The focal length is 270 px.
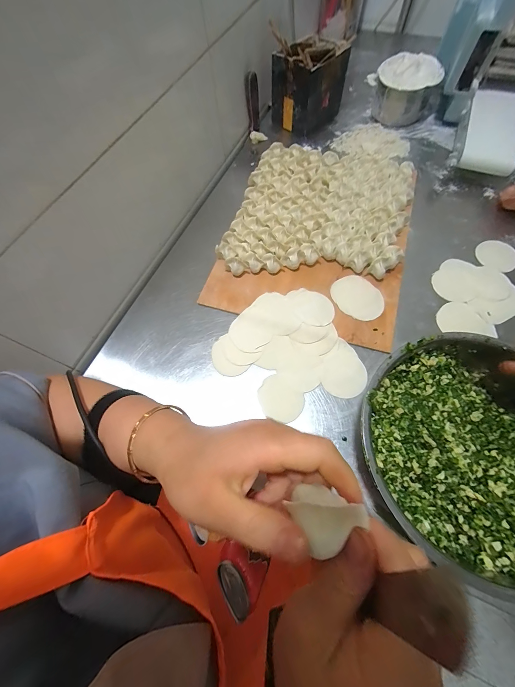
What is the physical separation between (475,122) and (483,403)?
64.2 centimetres

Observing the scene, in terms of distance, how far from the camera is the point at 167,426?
0.702ft

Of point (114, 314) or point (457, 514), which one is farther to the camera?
point (114, 314)

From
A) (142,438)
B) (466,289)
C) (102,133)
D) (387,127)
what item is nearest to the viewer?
(142,438)

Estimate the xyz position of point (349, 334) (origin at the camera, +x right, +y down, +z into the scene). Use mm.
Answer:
(160, -16, 465)

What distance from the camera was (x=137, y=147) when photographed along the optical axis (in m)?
0.42

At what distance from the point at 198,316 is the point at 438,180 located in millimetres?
633

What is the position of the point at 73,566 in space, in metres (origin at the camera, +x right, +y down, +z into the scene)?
(-0.113, 0.137, 0.164)

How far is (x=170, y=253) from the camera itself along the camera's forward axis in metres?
0.56

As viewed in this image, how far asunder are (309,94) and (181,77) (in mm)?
330

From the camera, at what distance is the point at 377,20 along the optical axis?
89.1cm

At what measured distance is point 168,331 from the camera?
1.607 feet

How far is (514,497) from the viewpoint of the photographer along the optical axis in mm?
326

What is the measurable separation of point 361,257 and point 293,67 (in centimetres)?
48.3

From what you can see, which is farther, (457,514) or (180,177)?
(180,177)

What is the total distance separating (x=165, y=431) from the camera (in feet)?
0.69

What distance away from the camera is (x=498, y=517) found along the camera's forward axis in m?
0.31

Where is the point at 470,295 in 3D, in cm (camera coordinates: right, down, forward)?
(38.9, -8.8, 48.6)

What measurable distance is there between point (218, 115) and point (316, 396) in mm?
634

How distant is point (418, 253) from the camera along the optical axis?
0.53 metres

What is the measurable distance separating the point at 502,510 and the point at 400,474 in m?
0.11

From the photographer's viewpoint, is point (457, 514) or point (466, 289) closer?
point (457, 514)

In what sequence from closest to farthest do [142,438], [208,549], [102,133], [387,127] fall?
[142,438] → [208,549] → [102,133] → [387,127]
